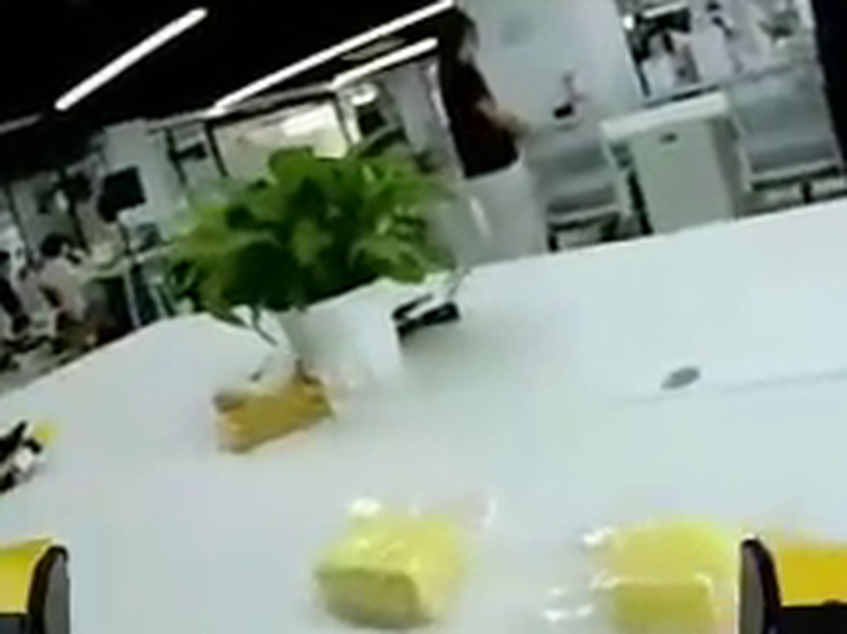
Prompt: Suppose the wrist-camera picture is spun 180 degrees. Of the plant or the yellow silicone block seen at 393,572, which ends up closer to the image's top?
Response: the yellow silicone block

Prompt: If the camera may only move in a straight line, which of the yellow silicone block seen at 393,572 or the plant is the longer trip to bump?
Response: the plant

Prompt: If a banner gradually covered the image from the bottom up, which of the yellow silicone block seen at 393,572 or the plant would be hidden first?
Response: the yellow silicone block

